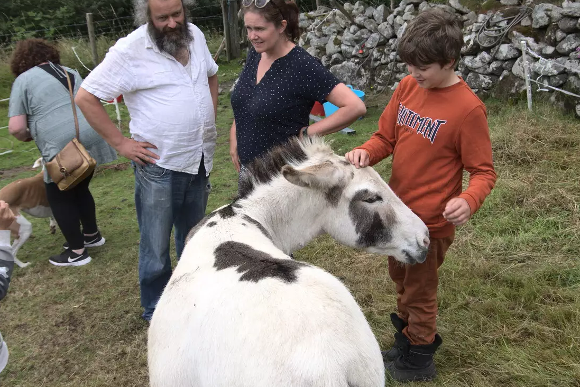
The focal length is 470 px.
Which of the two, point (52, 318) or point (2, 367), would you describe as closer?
point (2, 367)

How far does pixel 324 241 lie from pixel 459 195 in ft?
8.51

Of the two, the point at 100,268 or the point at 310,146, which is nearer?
the point at 310,146

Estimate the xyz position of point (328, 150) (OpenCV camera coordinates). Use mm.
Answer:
(202, -224, 2454)

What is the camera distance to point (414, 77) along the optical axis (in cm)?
231

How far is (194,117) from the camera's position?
9.75 feet

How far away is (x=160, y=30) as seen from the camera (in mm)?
2837

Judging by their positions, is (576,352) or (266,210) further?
(576,352)

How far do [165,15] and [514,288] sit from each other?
3139 mm

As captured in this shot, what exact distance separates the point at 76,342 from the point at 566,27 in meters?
7.13

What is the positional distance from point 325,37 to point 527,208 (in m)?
7.42

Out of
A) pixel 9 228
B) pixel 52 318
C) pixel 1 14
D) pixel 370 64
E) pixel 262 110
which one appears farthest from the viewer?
pixel 1 14

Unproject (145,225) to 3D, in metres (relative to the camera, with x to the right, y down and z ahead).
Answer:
(-0.97, 0.21, 3.21)

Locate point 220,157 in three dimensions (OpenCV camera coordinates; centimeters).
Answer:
(-103, -55, 712)

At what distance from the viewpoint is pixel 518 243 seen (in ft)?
13.4

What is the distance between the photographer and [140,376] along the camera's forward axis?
329 cm

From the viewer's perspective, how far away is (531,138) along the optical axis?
18.2ft

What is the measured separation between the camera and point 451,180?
2.37 metres

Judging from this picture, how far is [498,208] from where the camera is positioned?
463 cm

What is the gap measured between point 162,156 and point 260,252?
134 centimetres

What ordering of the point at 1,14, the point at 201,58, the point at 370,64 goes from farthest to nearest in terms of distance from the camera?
the point at 1,14 > the point at 370,64 > the point at 201,58

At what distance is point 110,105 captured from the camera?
979cm

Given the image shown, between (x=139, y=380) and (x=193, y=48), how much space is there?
224 cm
